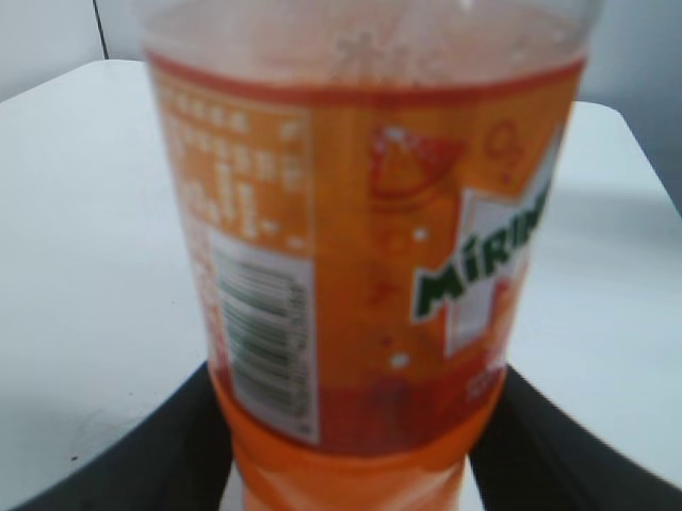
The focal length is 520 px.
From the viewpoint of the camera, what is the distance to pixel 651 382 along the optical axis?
0.231 metres

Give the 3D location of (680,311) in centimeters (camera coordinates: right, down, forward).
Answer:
(17.3, 3.7, 27.0)

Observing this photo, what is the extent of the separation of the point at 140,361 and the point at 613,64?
0.495 m

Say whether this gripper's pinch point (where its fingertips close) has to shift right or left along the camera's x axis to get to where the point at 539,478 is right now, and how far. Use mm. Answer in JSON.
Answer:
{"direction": "right", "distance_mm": 27}

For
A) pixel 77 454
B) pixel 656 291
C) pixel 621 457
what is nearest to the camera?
pixel 621 457

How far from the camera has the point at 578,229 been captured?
331mm

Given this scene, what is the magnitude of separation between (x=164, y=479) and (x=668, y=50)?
56.6 cm

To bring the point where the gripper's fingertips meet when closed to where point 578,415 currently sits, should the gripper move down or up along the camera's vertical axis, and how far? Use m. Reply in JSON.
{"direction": "down", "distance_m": 0.037}

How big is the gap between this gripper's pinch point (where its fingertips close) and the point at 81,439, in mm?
138

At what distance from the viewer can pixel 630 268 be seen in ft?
0.979

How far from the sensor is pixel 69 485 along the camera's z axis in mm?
72

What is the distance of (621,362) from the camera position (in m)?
0.240

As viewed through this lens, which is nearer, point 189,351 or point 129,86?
point 189,351

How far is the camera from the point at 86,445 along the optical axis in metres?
0.201

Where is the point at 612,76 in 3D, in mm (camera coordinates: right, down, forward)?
(263, -157, 513)

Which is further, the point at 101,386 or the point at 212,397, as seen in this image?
the point at 101,386

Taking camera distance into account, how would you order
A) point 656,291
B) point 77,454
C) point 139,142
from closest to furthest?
1. point 77,454
2. point 656,291
3. point 139,142

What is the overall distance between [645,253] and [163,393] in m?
0.275

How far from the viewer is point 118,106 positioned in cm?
50.5

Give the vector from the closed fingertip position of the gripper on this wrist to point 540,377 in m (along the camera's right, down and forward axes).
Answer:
(0.085, 0.026, 0.111)

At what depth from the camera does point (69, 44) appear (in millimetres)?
628

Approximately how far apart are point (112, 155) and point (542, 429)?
40.0 cm

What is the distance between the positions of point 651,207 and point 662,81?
0.712 ft

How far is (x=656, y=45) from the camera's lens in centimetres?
48.7

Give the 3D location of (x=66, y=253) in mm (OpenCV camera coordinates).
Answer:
(-158, 9, 304)
